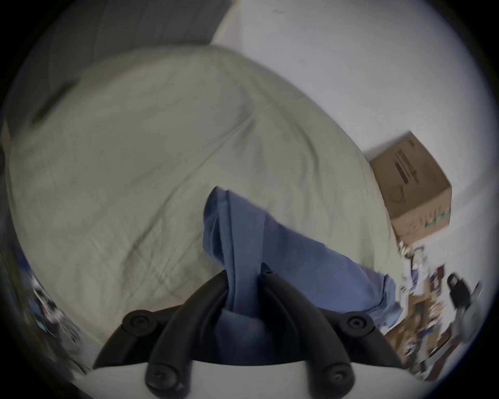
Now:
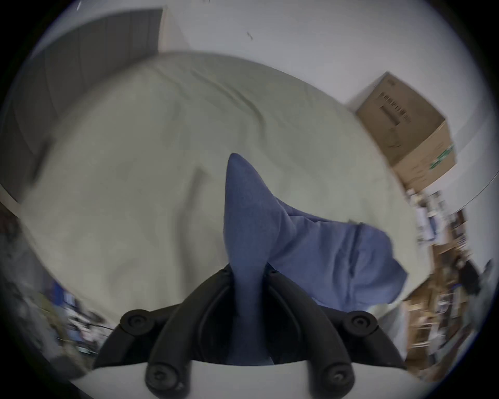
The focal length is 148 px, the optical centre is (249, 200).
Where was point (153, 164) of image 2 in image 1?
[217, 168]
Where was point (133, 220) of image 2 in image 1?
[186, 235]
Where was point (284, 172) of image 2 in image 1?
[330, 214]
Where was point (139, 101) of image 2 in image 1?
[195, 83]
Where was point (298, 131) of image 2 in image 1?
[337, 174]
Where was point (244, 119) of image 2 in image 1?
[301, 150]
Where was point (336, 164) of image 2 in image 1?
[359, 212]
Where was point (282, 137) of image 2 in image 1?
[327, 178]
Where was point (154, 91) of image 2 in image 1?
[212, 79]
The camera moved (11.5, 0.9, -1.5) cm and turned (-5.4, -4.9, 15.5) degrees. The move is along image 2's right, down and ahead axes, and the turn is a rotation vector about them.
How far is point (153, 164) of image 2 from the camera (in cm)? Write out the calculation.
In image 1: (217, 168)
Lens distortion: too large to triangulate
Depth ≈ 19.9 cm
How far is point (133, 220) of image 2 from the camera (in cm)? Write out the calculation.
In image 1: (186, 235)
Lens distortion: too large to triangulate
Depth ≈ 15.8 cm
